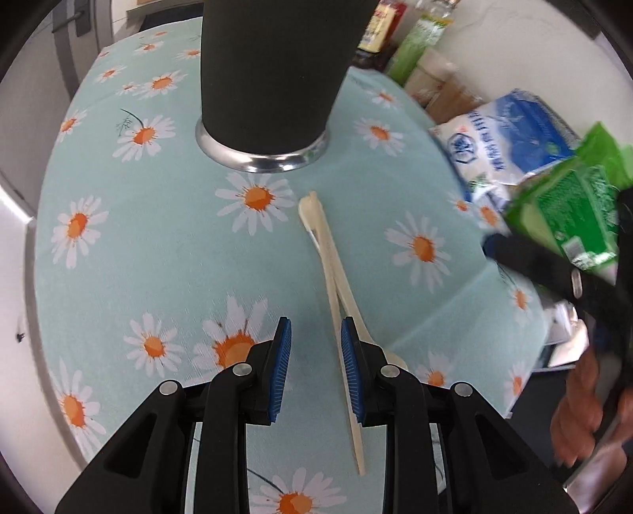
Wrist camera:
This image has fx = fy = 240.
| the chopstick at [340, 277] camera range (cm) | 15.0 |
